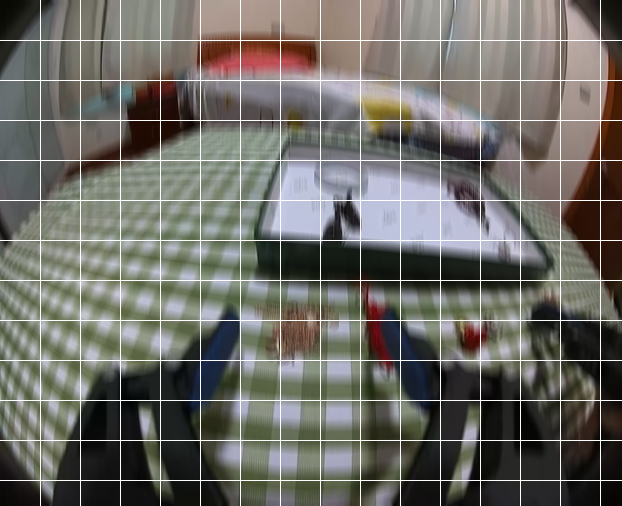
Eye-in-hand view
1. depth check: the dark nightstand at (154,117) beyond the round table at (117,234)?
yes
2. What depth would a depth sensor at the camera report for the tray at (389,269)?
roughly 173 mm
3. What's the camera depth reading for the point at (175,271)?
roughly 169 mm
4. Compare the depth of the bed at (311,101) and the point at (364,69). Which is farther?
the point at (364,69)
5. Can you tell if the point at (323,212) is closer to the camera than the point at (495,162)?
yes
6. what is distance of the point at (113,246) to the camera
roughly 178 mm
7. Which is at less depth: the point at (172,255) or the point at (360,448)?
the point at (360,448)
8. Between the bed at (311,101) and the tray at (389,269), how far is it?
roughly 580 mm
